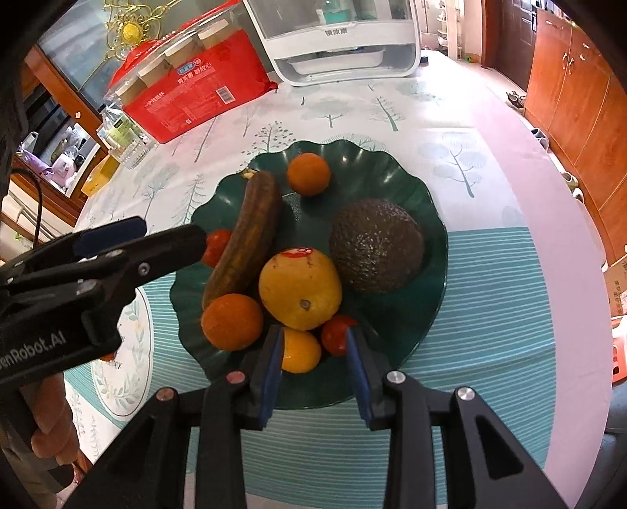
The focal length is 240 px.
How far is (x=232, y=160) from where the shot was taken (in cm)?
29.1

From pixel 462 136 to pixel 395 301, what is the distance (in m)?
0.224

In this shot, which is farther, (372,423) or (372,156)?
(372,156)

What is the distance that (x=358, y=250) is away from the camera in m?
0.135

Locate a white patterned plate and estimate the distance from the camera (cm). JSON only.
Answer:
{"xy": [121, 360], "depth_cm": 22.1}

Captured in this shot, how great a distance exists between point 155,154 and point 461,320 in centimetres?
61.2

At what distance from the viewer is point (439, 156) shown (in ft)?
0.682

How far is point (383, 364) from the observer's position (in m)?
0.087

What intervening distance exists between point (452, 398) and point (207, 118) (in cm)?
53.9

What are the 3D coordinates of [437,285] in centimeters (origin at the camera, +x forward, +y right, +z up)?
(13.9, 7.9, -1.0)

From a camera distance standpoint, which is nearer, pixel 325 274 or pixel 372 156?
pixel 325 274

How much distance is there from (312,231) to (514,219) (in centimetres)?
19.3

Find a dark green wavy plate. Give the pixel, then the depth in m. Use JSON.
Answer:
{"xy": [392, 325], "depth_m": 0.147}

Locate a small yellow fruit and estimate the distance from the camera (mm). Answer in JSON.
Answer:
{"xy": [299, 352], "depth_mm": 143}

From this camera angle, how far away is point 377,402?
2.74 inches

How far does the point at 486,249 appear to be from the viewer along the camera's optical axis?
162mm

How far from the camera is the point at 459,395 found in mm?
63

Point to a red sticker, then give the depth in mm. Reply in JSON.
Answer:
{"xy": [298, 252], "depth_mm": 142}

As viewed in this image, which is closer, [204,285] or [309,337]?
[309,337]

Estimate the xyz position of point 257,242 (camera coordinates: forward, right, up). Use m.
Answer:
(0.181, -0.044, 0.020)

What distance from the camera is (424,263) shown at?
150 mm
